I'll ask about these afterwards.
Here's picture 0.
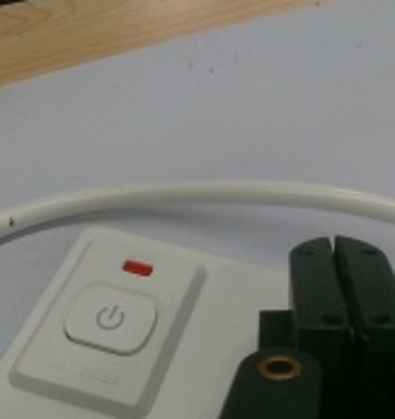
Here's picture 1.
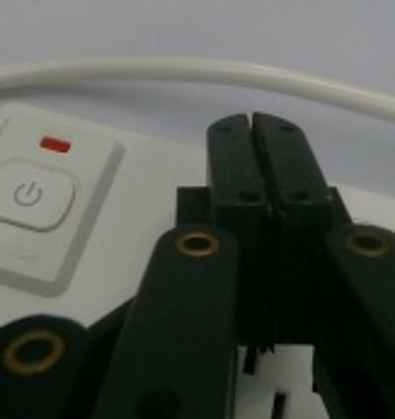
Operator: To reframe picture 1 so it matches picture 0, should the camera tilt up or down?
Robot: up
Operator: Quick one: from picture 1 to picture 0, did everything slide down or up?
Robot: down
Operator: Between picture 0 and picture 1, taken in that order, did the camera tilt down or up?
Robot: down
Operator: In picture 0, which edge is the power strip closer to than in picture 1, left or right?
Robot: right
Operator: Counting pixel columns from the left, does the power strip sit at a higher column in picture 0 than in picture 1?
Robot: yes
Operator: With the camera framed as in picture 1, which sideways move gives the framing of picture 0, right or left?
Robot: left
